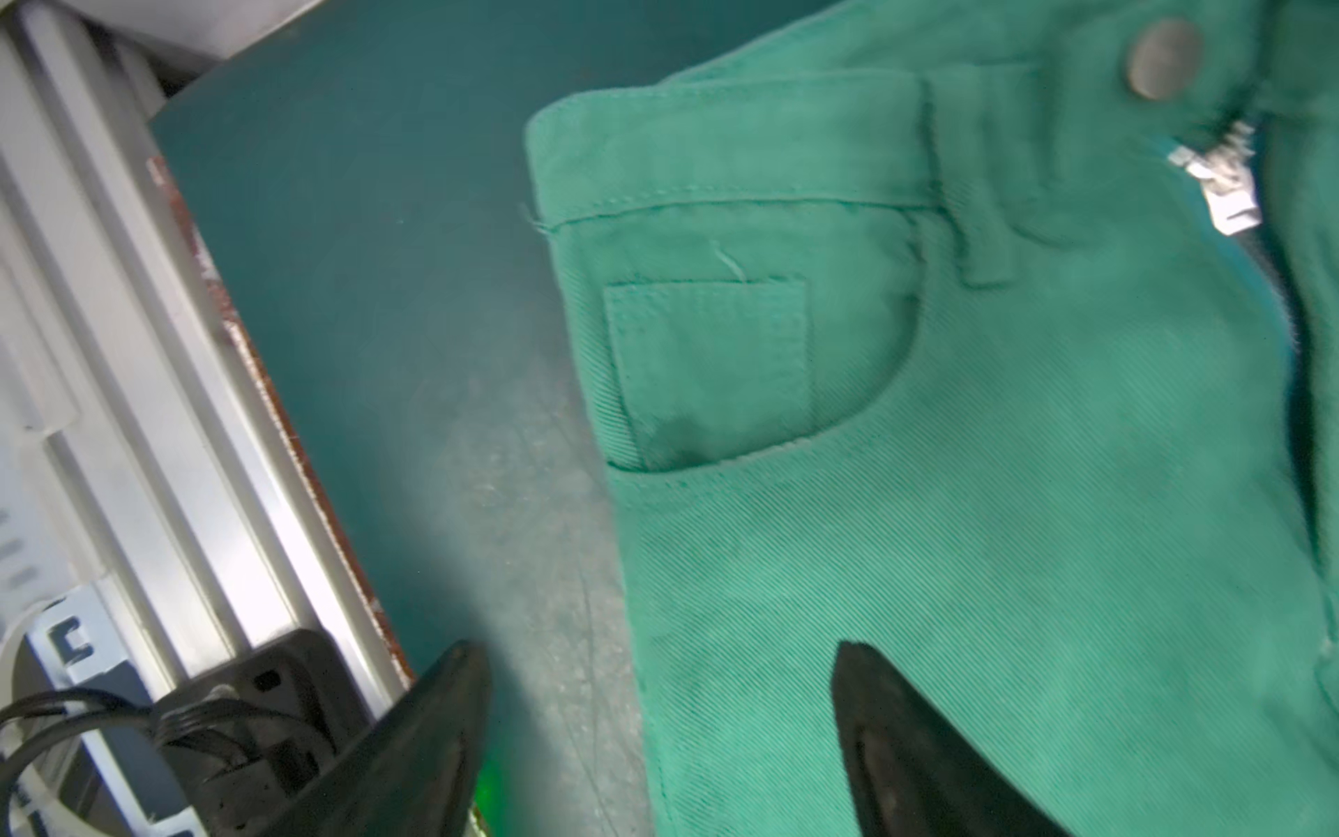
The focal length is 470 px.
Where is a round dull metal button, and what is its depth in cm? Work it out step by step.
Pixel: (1164, 58)
Opposite edges: (1134, 43), (1195, 74)
Apparent span = √((1195 − 1134)² + (74 − 43)²) = 68 px
Physical span ≈ 1.7 cm
Distance = focal length × physical span / apparent span = 470 × 1.7 / 68 = 11.8 cm
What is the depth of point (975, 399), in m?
0.134
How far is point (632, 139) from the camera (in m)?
0.138
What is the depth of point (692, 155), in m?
0.133
